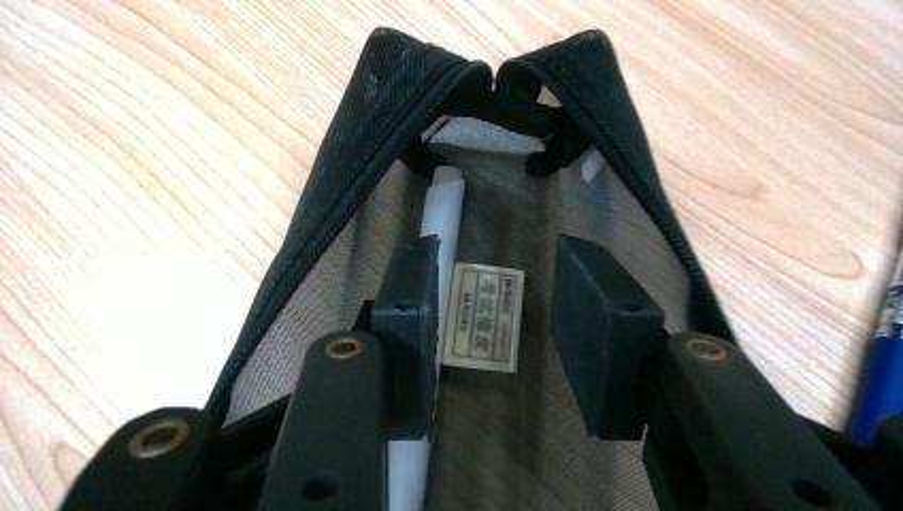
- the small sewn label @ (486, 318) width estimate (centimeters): 2.3
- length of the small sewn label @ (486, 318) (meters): 0.033
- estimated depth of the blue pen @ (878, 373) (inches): 5.7
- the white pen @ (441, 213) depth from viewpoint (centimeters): 15.4
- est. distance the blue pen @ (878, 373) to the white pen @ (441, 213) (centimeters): 14.7
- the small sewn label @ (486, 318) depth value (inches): 5.8
